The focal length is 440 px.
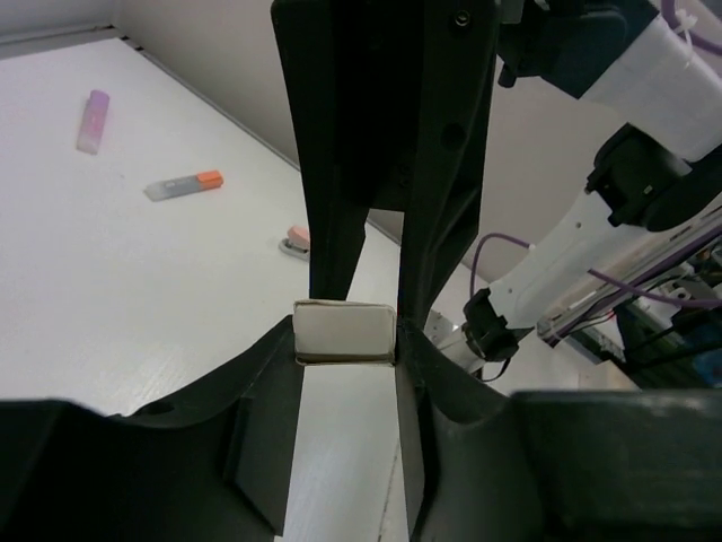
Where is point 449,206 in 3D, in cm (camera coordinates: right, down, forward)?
(3.3, -2.5, 17.1)

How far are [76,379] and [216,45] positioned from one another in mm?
650

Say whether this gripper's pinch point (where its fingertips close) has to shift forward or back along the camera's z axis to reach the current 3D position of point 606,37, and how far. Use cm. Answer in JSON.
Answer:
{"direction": "forward", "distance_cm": 7.7}

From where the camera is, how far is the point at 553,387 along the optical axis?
0.840m

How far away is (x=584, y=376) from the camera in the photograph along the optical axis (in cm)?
91.4

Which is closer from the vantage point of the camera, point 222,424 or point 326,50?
point 222,424

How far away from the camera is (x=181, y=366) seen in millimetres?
456

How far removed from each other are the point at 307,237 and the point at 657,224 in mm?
430

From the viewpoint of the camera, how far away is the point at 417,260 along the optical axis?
6.06 inches

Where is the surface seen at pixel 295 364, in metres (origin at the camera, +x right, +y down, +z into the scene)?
(-0.020, 0.027, 0.127)

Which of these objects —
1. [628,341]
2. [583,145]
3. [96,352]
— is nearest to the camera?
[96,352]

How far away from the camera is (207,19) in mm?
775

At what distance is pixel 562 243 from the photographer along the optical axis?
49.4 centimetres

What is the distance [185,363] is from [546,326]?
73.3cm

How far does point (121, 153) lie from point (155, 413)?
625 mm

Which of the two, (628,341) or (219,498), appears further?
(628,341)

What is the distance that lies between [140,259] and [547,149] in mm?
661

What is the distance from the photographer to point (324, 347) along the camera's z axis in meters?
0.131

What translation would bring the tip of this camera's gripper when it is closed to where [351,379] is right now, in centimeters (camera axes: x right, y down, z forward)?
(-1.1, 12.2, 42.6)

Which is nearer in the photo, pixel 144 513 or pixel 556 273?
pixel 144 513

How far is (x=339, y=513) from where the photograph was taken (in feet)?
1.490

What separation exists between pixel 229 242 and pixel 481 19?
52.5cm

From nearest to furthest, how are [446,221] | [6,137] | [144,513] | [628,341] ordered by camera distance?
[144,513]
[446,221]
[6,137]
[628,341]

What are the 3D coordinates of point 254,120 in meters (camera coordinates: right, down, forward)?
(-0.218, -0.296, 0.865)

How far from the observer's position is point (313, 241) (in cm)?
16.4

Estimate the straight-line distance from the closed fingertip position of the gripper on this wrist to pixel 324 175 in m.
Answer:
0.054

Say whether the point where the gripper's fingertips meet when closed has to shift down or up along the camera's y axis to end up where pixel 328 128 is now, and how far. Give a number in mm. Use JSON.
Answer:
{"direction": "up", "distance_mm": 68}
